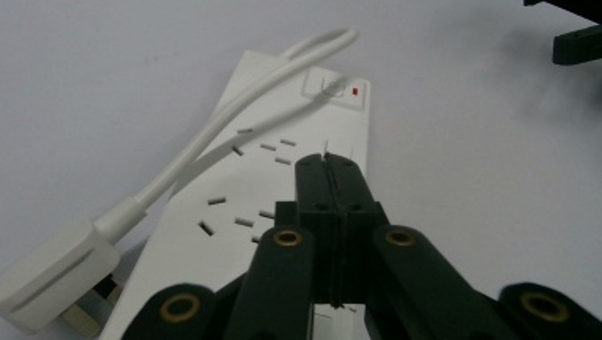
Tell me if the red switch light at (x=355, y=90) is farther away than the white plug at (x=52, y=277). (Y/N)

Y

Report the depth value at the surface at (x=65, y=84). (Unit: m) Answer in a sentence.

Looking through the camera, the surface at (x=65, y=84) is about 0.205 metres away.

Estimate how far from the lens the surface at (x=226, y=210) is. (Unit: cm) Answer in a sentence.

The surface at (x=226, y=210) sits 14.7 centimetres from the camera.

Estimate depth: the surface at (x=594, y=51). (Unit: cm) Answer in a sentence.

The surface at (x=594, y=51) is at a depth of 23.8 centimetres.

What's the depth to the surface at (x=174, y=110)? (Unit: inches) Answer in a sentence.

The estimated depth of the surface at (x=174, y=110) from the camera is 8.2 inches.

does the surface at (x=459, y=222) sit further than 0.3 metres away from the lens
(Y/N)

N

